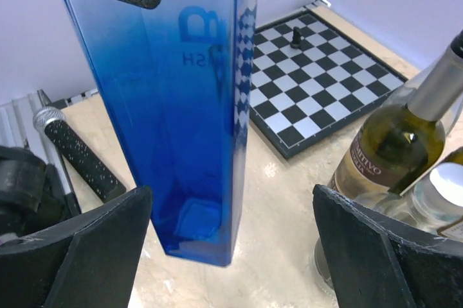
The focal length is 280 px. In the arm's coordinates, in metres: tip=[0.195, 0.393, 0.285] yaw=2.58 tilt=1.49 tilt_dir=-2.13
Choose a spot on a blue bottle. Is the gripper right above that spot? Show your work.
Blue bottle: pixel (168, 52)
Going straight down, the gripper lands at: (229, 207)
Gap right in the picture ≈ -0.016 m
Gap up in the picture ≈ 0.011 m
Picture right, in the arm's axes = (cos(yaw), sin(yaw)) = (cos(2.58), sin(2.58)) = (-0.846, 0.533)
Picture up, in the arm's axes = (-sin(yaw), cos(yaw)) = (-0.533, -0.846)
Move = gap right × picture right + gap up × picture up = -0.016 × (-0.846, 0.533) + 0.011 × (-0.533, -0.846) = (0.008, -0.018) m
Goal = tip + move = (0.195, 0.393) + (0.008, -0.018) = (0.203, 0.375) m
Length of the move = √(0.008² + (-0.018)²) = 0.01970 m
Lined up (within 0.02 m)? 0.01970 < 0.02, so yes
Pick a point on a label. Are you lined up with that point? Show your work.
Label: pixel (384, 178)
Going straight down, the gripper lands at: (229, 207)
Gap right in the picture ≈ 0.148 m
Gap up in the picture ≈ 0.082 m
Picture right, in the arm's axes = (cos(yaw), sin(yaw)) = (cos(2.58), sin(2.58)) = (-0.846, 0.533)
Picture up, in the arm's axes = (-sin(yaw), cos(yaw)) = (-0.533, -0.846)
Move = gap right × picture right + gap up × picture up = 0.148 × (-0.846, 0.533) + 0.082 × (-0.533, -0.846) = (-0.169, 0.010) m
Goal = tip + move = (0.195, 0.393) + (-0.169, 0.010) = (0.026, 0.403) m
Length of the move = √((-0.169)² + 0.010²) = 0.169 m
Lined up (within 0.02 m)? 0.169 ≥ 0.02, so no
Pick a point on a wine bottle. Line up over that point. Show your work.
Wine bottle: pixel (397, 144)
Going straight down, the gripper lands at: (229, 207)
Gap right in the picture ≈ 0.151 m
Gap up in the picture ≈ 0.094 m
Picture right, in the arm's axes = (cos(yaw), sin(yaw)) = (cos(2.58), sin(2.58)) = (-0.846, 0.533)
Picture up, in the arm's axes = (-sin(yaw), cos(yaw)) = (-0.533, -0.846)
Move = gap right × picture right + gap up × picture up = 0.151 × (-0.846, 0.533) + 0.094 × (-0.533, -0.846) = (-0.178, 0.001) m
Goal = tip + move = (0.195, 0.393) + (-0.178, 0.001) = (0.017, 0.394) m
Length of the move = √((-0.178)² + 0.001²) = 0.178 m
Lined up to begin with (within 0.02 m)? 0.178 ≥ 0.02, so no
